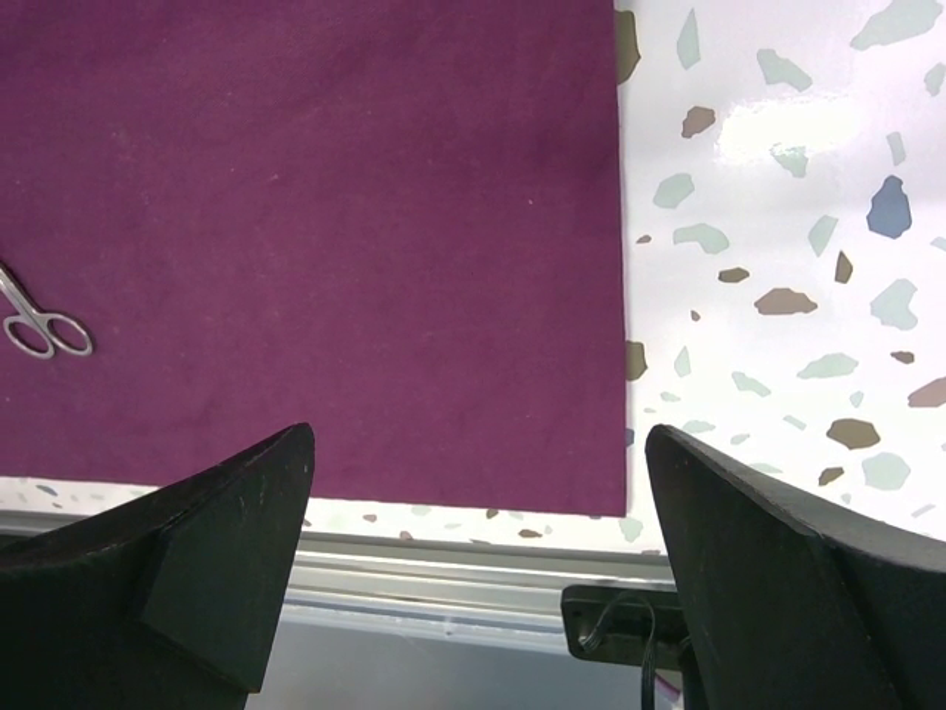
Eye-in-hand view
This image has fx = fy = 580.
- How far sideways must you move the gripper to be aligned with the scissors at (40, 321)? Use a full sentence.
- The arm's lateral step to align the jaws with the scissors at (40, 321) is 23.2 centimeters left.
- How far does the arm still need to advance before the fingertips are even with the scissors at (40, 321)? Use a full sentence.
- The approach-axis offset between the TCP and the scissors at (40, 321) is 12.8 centimeters.
